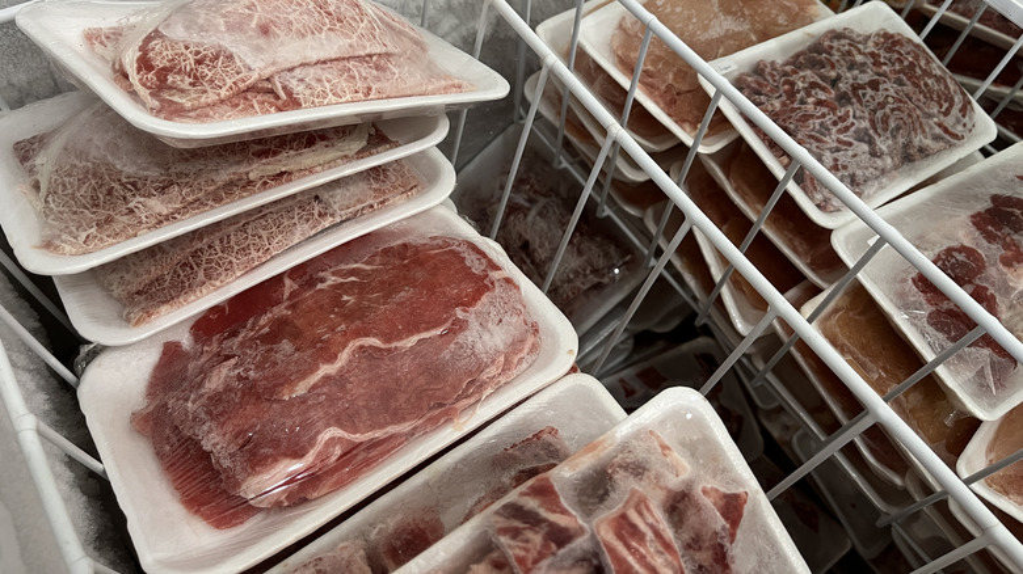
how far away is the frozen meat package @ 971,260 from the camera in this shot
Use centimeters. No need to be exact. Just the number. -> 46
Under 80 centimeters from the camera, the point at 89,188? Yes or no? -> Yes.
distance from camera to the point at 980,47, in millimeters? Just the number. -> 641
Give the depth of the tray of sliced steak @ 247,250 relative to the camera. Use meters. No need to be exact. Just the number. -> 0.41
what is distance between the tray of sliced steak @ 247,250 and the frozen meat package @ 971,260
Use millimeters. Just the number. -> 396
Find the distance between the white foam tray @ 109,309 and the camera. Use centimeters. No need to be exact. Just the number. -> 40
